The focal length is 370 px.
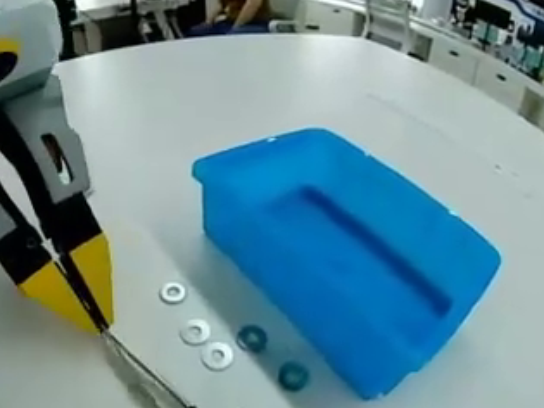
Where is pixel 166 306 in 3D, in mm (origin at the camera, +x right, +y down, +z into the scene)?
(-58, 57, 191)

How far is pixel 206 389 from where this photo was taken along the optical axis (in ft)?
0.511

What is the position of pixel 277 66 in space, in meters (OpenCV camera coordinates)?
(0.019, -0.246, 0.624)

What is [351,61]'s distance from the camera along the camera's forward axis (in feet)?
2.531

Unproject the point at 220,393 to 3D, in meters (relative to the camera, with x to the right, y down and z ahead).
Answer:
(-0.022, 0.090, 0.156)

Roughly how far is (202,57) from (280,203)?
467 mm

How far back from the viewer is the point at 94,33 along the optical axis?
2.342 meters

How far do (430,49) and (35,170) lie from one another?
9.472 ft

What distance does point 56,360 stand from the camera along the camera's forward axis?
0.150 meters

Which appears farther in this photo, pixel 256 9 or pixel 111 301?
pixel 256 9

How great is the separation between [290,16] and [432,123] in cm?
200.3

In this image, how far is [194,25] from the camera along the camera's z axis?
2195mm

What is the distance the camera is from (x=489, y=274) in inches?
7.11

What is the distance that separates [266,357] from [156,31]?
2.490 m

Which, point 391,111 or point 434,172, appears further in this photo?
point 391,111

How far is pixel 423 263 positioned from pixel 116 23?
270.6cm

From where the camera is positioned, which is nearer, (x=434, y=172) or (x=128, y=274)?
(x=128, y=274)

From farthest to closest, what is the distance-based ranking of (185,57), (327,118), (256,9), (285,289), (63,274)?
(256,9) > (185,57) > (327,118) > (285,289) > (63,274)

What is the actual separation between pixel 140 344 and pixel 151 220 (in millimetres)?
103

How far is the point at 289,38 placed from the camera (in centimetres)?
89.5

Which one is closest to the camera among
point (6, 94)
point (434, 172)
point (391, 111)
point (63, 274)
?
point (6, 94)

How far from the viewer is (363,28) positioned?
2.866 meters

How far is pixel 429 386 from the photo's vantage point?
0.176m
